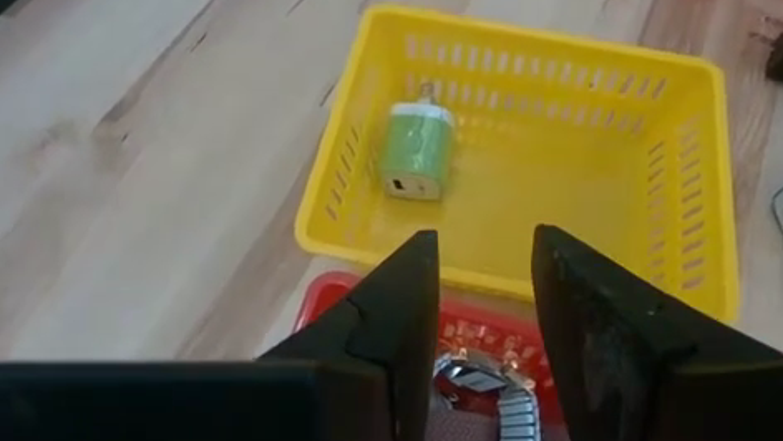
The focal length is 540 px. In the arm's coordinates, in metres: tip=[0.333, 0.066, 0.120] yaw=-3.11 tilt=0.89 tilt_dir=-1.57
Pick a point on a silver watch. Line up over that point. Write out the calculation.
Silver watch: pixel (475, 385)
Spot straight below the gripper: (466, 338)
Error right in the image ~ 0.004 m
Error up in the image ~ -0.011 m
Image right, in the arm's axes = (cos(yaw), sin(yaw)) = (cos(-3.11), sin(-3.11)) = (-1.000, -0.032)
Image up, in the arm's axes = (-sin(yaw), cos(yaw)) = (0.032, -1.000)
Move = error right * image right + error up * image up = 0.004 * (-1.000, -0.032) + (-0.011) * (0.032, -1.000) = (-0.004, 0.011) m
New position = tip + move = (0.333, 0.066) + (-0.004, 0.011) = (0.329, 0.077) m
Distance to move = sqrt((-0.004)**2 + 0.011**2) = 0.012 m
Lined up already (within 0.02 m)? 0.012 < 0.02, so yes
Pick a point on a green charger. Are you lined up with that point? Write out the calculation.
Green charger: pixel (417, 150)
Spot straight below the gripper: (466, 338)
Error right in the image ~ -0.018 m
Error up in the image ~ 0.081 m
Image right, in the arm's axes = (cos(yaw), sin(yaw)) = (cos(-3.11), sin(-3.11)) = (-1.000, -0.032)
Image up, in the arm's axes = (-sin(yaw), cos(yaw)) = (0.032, -1.000)
Move = error right * image right + error up * image up = -0.018 * (-1.000, -0.032) + 0.081 * (0.032, -1.000) = (0.021, -0.080) m
New position = tip + move = (0.333, 0.066) + (0.021, -0.080) = (0.354, -0.014) m
Distance to move = sqrt(0.021**2 + (-0.080)**2) = 0.083 m
Lined up (within 0.02 m)? 0.083 >= 0.02, so no
